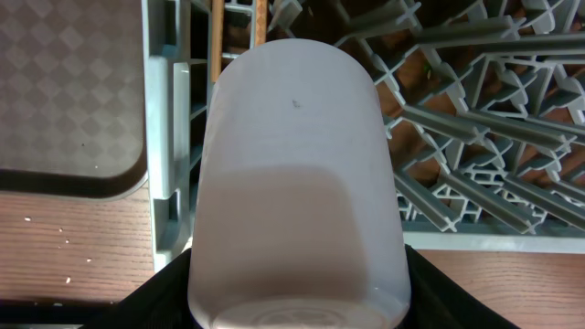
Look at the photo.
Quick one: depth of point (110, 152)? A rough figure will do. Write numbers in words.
Twenty-three centimetres
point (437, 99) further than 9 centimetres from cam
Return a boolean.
True
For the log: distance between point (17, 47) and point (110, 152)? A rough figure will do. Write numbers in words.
Nine centimetres
